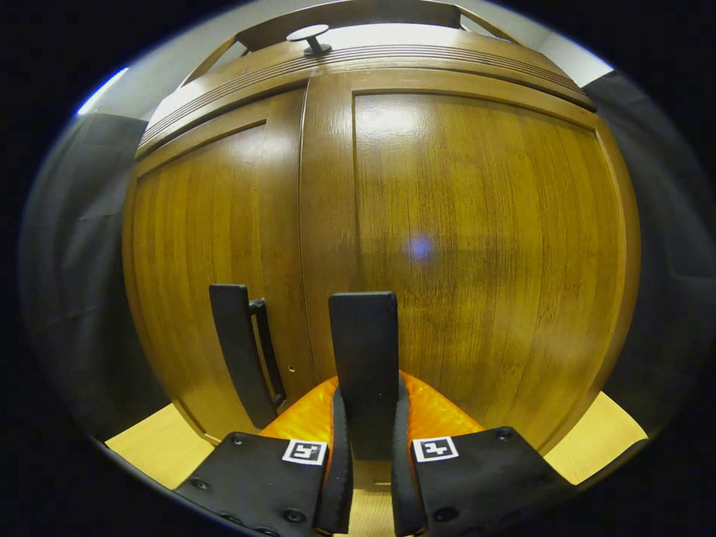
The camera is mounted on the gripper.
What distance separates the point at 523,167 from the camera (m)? about 0.11 m
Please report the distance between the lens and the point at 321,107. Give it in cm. about 13 cm
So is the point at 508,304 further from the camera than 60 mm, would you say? yep
